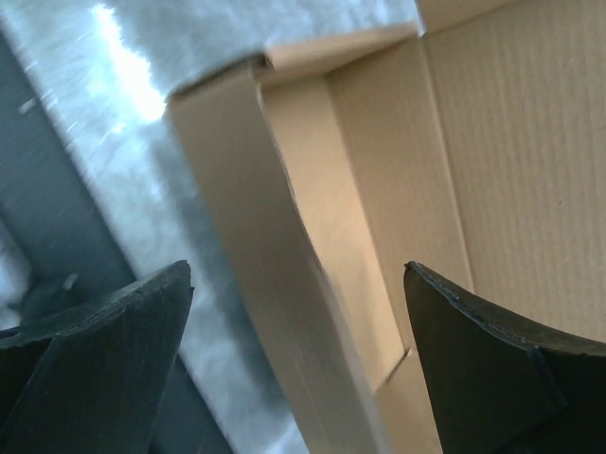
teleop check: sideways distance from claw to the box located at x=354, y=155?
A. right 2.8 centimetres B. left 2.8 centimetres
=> A. right 2.8 centimetres
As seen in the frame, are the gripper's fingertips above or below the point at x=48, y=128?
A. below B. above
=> A. below
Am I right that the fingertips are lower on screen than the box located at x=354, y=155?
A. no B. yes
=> B. yes
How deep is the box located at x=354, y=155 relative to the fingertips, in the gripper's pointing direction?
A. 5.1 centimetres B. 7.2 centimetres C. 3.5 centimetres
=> B. 7.2 centimetres
